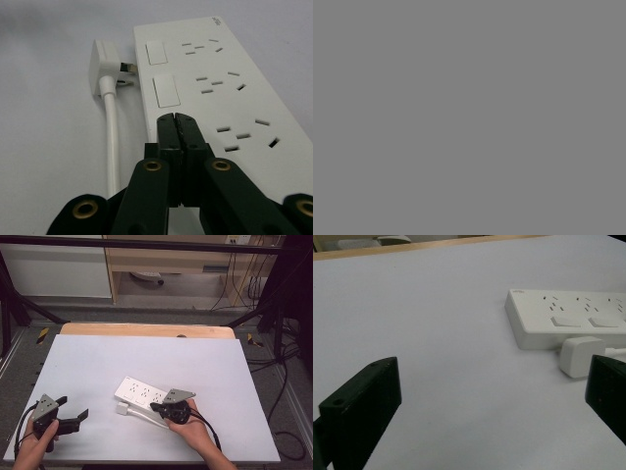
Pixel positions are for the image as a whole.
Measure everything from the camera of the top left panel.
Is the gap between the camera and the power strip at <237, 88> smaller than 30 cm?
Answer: Yep.
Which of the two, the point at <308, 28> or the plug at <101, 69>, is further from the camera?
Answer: The point at <308, 28>.
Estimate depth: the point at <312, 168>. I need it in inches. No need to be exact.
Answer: 4 in.
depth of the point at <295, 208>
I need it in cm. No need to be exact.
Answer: 5 cm.
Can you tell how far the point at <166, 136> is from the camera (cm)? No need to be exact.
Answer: 8 cm.
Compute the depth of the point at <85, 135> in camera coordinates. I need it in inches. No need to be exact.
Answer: 6 in.
